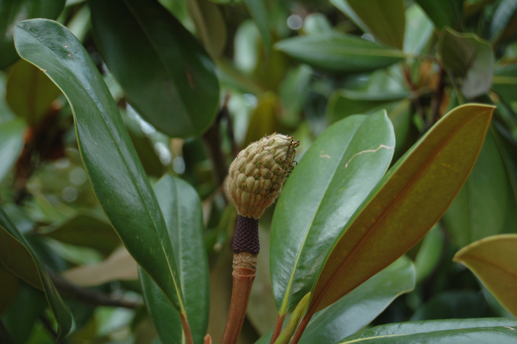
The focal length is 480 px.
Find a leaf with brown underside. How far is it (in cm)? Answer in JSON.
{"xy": [403, 203], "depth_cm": 25.5}
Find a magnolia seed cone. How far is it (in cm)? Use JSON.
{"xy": [261, 174], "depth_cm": 27.9}
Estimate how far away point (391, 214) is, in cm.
25.8
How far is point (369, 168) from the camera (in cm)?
30.0
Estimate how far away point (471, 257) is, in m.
0.251
